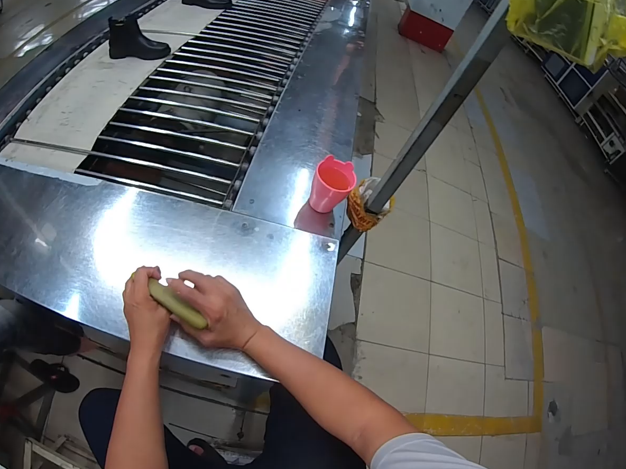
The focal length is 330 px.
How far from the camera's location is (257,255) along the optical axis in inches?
23.68

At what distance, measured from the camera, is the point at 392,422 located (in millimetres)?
361

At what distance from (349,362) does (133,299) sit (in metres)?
1.062

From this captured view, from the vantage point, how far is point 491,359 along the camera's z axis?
1.490 meters

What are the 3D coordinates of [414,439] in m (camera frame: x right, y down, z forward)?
(0.120, 0.237, 0.309)

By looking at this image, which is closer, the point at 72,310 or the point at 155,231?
the point at 72,310

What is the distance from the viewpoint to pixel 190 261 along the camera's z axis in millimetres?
557

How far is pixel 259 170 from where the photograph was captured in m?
0.712

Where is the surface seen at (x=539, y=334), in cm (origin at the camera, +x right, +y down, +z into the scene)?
(147.3, 61.7, 164.6)

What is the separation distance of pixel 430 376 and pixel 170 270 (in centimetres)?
128.8

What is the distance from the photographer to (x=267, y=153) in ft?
2.427

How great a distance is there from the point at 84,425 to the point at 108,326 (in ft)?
0.826

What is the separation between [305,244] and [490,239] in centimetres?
175.9

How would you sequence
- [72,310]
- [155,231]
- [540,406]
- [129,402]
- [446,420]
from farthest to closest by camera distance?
1. [540,406]
2. [446,420]
3. [155,231]
4. [72,310]
5. [129,402]

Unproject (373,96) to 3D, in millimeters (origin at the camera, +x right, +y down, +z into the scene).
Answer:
(465, -1082, 2333)

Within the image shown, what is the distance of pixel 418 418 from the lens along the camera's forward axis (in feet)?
4.041

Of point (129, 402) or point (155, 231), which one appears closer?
point (129, 402)

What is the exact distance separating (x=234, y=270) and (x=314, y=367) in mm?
236

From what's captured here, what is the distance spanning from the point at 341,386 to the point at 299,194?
418 mm

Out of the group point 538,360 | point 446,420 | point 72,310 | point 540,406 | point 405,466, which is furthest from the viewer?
point 538,360

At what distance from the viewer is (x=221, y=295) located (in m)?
0.462

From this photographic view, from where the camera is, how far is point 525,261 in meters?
1.892
